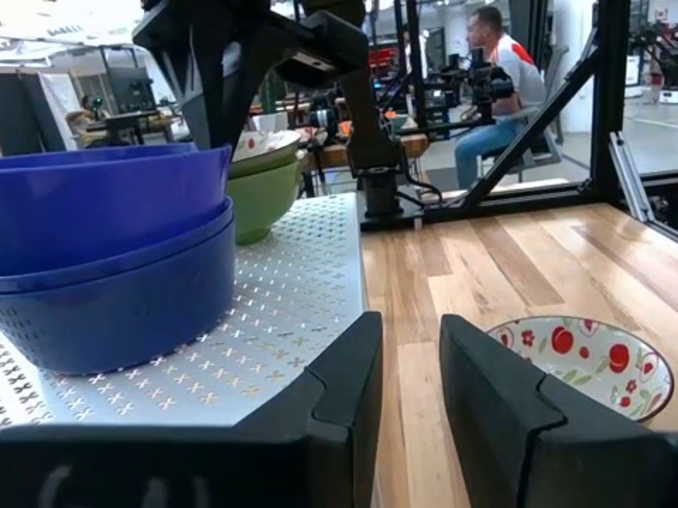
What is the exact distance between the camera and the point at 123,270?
0.18m

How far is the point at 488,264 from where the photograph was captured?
1.872 feet

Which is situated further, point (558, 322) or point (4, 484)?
point (558, 322)

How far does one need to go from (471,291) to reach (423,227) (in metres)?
0.24

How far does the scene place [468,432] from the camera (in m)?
0.08

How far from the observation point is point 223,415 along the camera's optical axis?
0.17 m

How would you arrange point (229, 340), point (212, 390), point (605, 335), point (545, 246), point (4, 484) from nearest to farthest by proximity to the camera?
1. point (4, 484)
2. point (212, 390)
3. point (229, 340)
4. point (605, 335)
5. point (545, 246)

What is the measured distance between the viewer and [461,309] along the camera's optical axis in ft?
1.56

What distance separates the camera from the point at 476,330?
0.09 metres

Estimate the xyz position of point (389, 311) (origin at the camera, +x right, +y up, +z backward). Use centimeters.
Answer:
(5.6, -6.3, -50.0)

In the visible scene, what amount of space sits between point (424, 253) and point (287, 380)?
483mm

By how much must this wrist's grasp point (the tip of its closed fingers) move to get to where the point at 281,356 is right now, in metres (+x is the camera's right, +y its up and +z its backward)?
(-0.044, -0.024, -0.090)

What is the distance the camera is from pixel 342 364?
78 mm

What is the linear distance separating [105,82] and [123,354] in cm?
432.2

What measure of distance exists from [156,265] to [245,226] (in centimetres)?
14.8

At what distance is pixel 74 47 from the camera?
12.294ft

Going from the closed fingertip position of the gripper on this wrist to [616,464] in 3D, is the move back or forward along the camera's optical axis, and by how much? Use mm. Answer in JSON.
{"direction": "back", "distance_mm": 68}

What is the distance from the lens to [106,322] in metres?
0.19

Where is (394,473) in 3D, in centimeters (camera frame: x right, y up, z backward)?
(3.7, -14.5, -29.7)

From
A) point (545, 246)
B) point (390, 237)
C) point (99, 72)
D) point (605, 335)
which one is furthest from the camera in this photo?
point (99, 72)

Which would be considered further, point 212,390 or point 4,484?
point 212,390

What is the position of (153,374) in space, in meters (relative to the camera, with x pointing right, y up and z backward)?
(-0.079, -0.052, -0.203)

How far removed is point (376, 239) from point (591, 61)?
0.40 metres

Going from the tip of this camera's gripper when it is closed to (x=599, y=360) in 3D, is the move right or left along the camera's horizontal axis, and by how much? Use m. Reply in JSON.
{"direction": "right", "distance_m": 0.164}

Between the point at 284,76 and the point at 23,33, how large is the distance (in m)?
4.30

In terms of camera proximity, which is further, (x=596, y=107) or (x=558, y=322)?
(x=596, y=107)

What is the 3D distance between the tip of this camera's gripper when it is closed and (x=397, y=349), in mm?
331
